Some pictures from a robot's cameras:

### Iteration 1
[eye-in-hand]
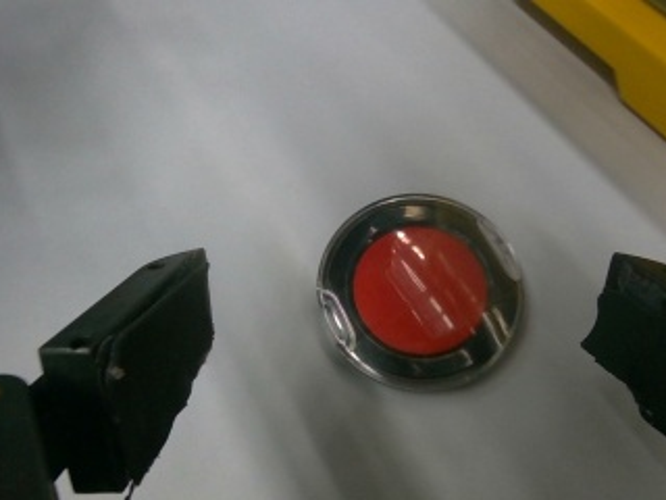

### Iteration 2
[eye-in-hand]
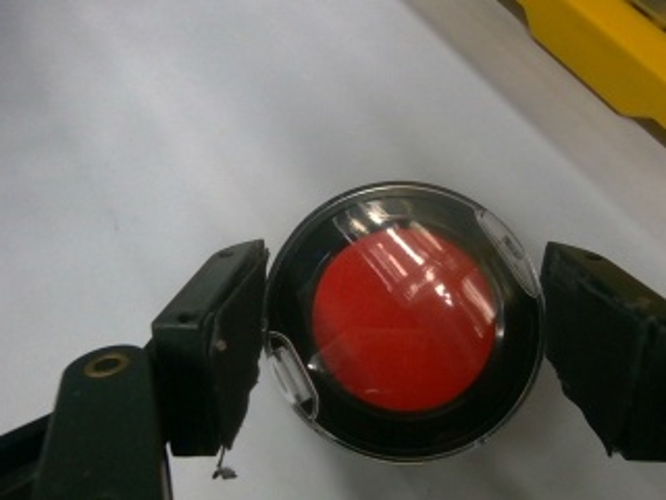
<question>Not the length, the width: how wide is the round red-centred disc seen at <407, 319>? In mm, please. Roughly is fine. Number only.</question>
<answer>33</answer>
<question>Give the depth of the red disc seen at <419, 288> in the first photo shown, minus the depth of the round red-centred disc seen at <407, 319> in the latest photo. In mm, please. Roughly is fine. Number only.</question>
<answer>53</answer>
